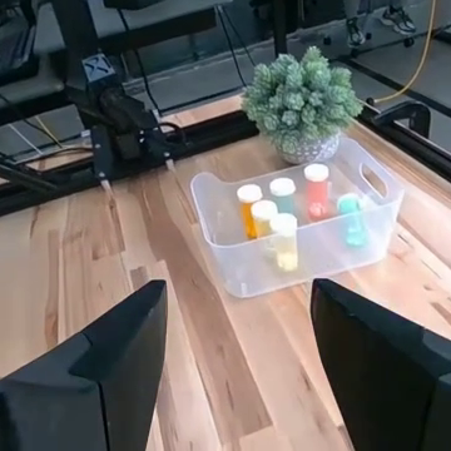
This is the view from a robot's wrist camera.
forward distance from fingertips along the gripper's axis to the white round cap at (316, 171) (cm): 35.3
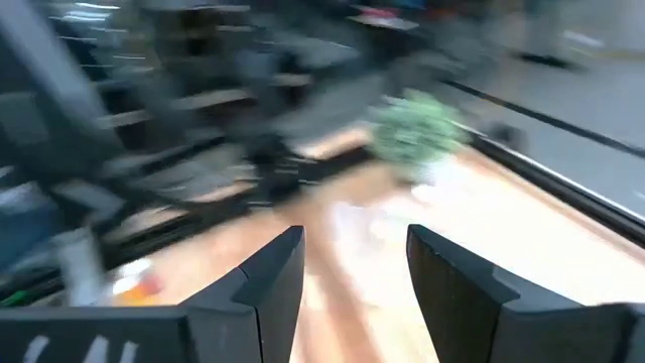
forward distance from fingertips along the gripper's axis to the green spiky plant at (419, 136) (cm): 39.7
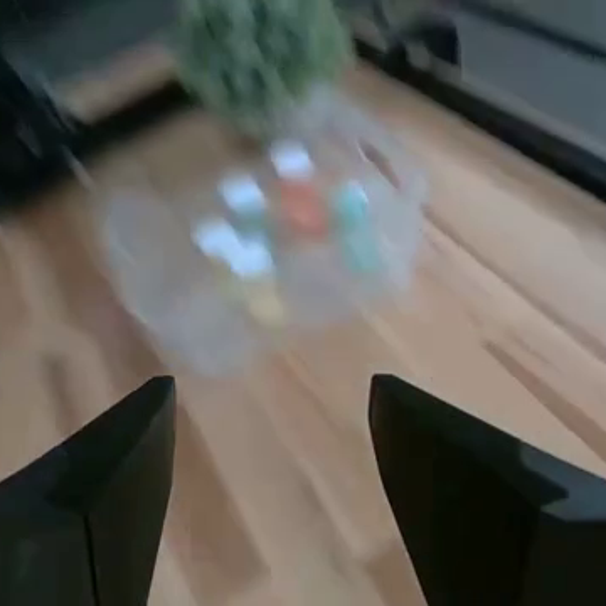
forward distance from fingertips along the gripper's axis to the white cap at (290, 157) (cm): 31.0
